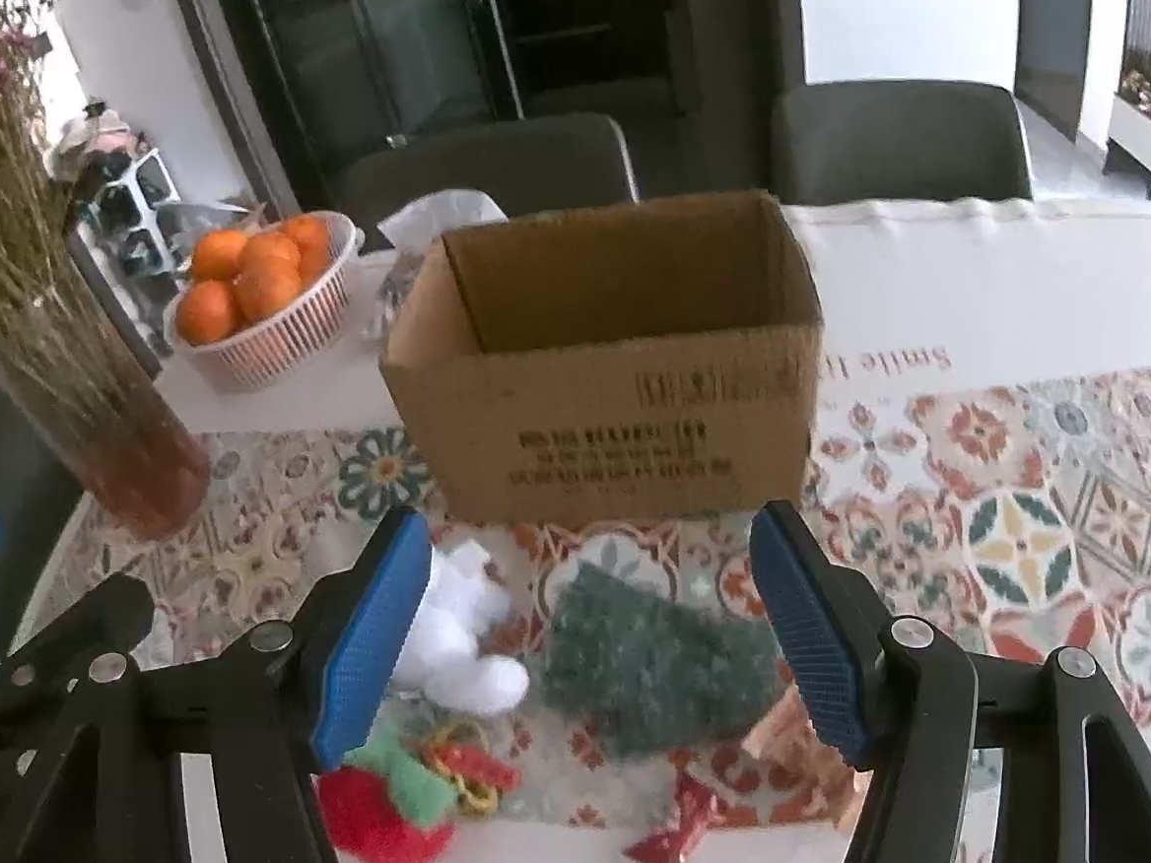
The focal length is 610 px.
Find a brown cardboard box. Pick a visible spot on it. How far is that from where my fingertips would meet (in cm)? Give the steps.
Where the fingertips would meet: at (592, 522), depth ≈ 12.9 cm
Brown cardboard box: at (575, 367), depth ≈ 29.8 cm
Forward = object depth − fingertip depth = 29.8 − 12.9 = 16.9 cm
Right of the fingertips ≈ -0.7 cm
Down from the fingertips ≈ -3.0 cm
Total distance = √(forward² + right² + down²) = √(16.9² + (-0.7)² + (-3.0)²) = 17.2 cm
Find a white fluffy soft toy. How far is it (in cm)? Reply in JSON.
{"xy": [466, 604], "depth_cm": 32.3}
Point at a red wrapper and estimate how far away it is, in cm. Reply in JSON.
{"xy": [663, 852], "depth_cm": 22.1}
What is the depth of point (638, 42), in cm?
154.7
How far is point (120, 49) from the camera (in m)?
1.263
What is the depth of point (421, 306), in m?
0.377
